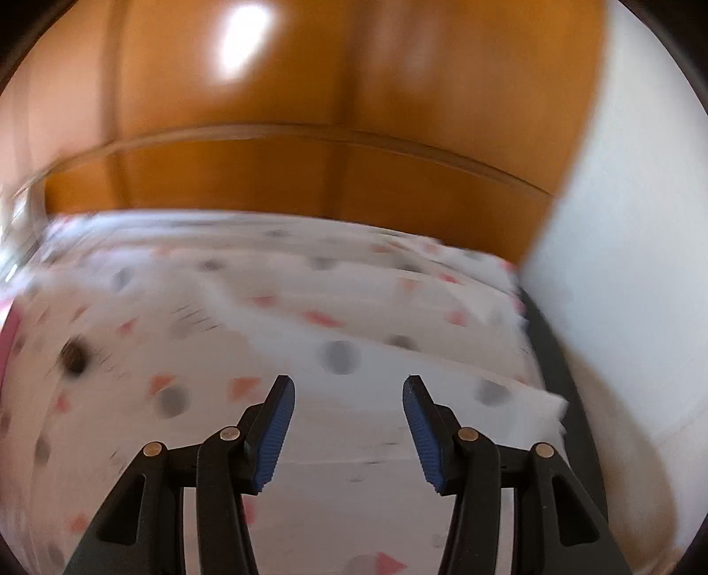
Prompt: Quick one: the spot at pixel (x=335, y=260) nearer the lens than the spot at pixel (x=237, y=318)?
Options: Yes | No
Response: No

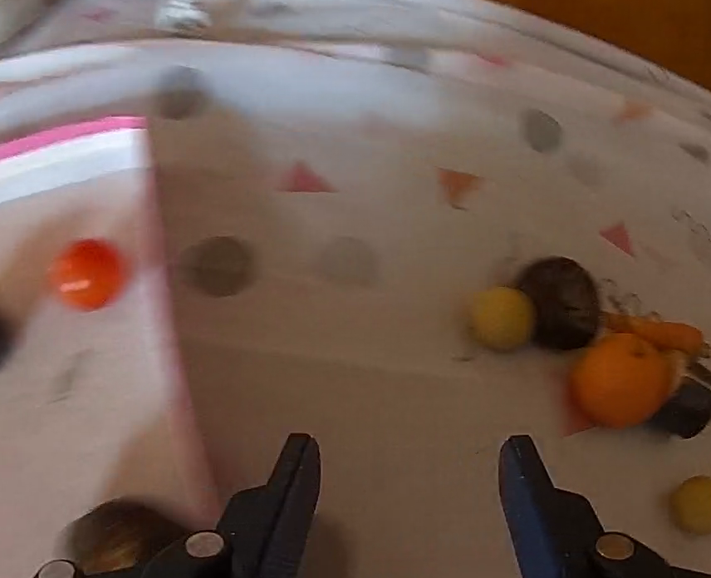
Prompt: Quick one: the spot at pixel (x=242, y=160) nearer the lens than the spot at pixel (x=232, y=545)?
Options: Yes | No
Response: No

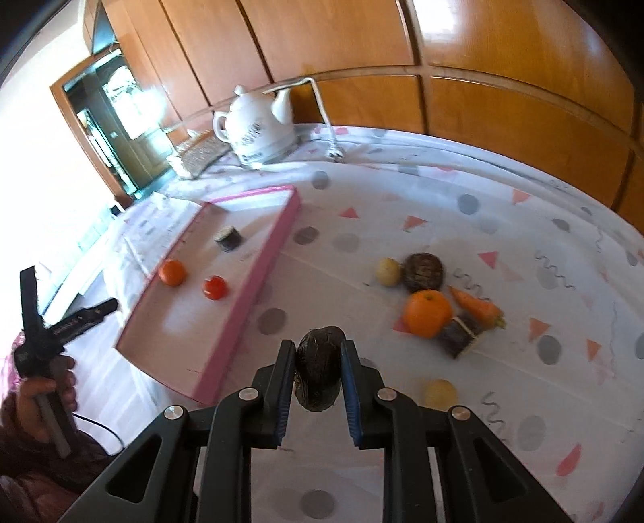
Prompt: Quick one: the spot at pixel (x=144, y=184) nearer the lens than the spot at pixel (x=349, y=178)?
Options: No | Yes
Response: No

